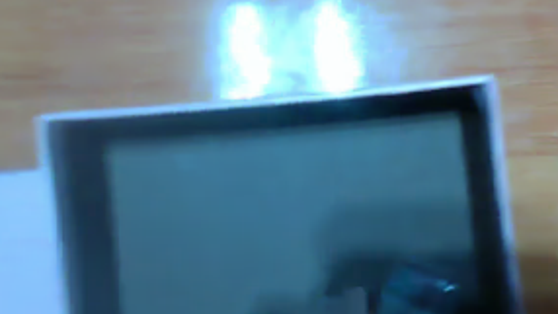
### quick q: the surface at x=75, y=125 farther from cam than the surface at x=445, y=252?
No

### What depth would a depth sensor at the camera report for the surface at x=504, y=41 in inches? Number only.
13.7

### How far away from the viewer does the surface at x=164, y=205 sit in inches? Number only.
13.9

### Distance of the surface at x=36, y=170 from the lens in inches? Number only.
12.9

